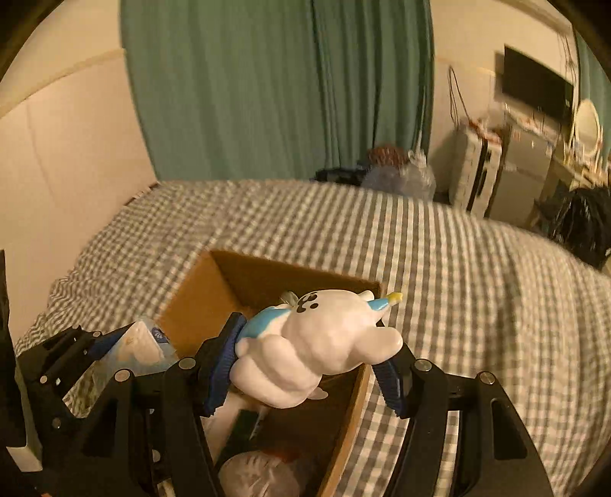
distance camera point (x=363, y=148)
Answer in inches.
76.4 in
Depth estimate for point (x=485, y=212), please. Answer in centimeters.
130.6 cm
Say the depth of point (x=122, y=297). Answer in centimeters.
32.3 cm
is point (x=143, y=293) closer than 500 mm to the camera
yes
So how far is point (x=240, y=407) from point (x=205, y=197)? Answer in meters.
0.484 m
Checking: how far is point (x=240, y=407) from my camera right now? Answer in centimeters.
15.3 cm
